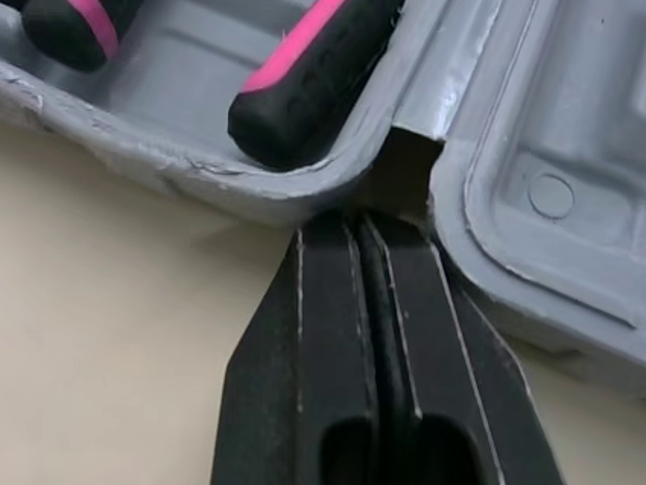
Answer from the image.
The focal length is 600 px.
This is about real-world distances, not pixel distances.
distance the spot at (172, 57) to the spot at (508, 257): 68 mm
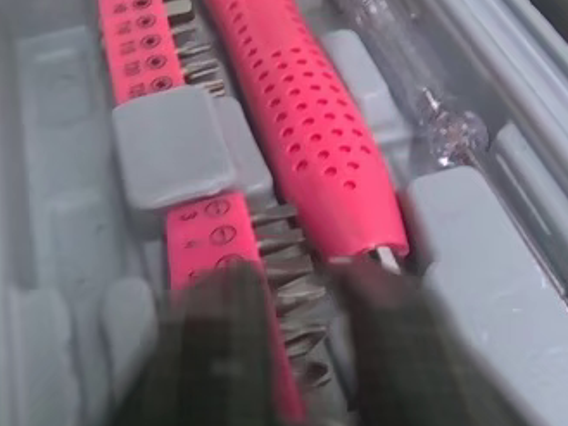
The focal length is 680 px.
distance the spot at (515, 211) to the spot at (323, 416): 64 mm
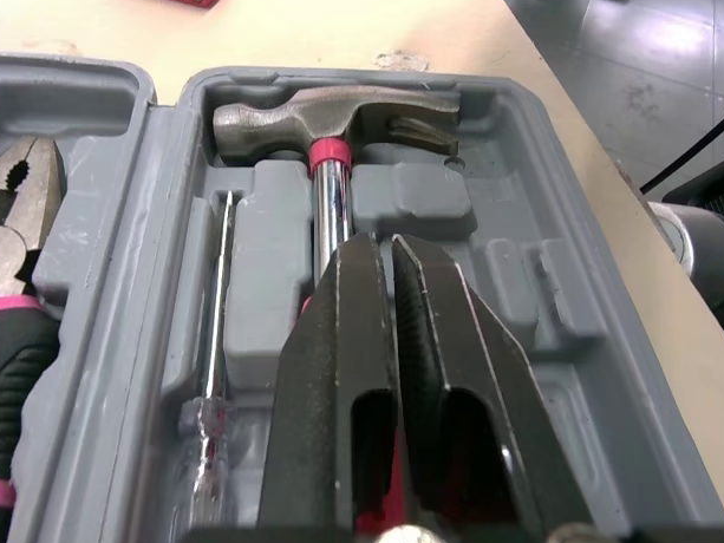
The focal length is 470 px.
distance the spot at (663, 309) to the spot at (229, 113): 148 mm
